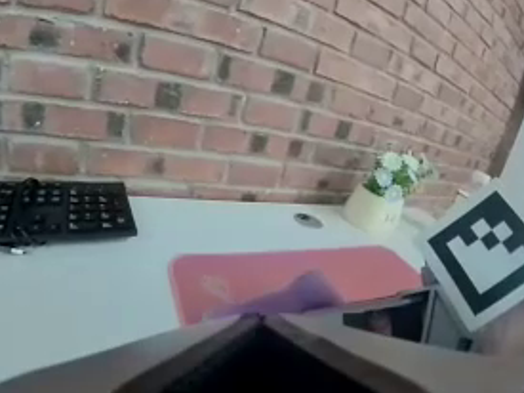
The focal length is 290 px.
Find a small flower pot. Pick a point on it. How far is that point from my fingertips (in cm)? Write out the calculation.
Where the fingertips would meet: at (280, 311), depth: about 11.0 cm
Small flower pot: at (366, 212), depth: about 55.7 cm
Forward = object depth - fingertip depth = 55.7 - 11.0 = 44.7 cm
Right of the fingertips: about 20.5 cm
Down from the fingertips: about 1.5 cm
Total distance = sqrt(forward^2 + right^2 + down^2) = sqrt(44.7^2 + 20.5^2 + 1.5^2) = 49.2 cm
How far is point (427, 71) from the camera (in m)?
0.652
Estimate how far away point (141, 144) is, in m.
0.433
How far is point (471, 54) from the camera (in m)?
0.713
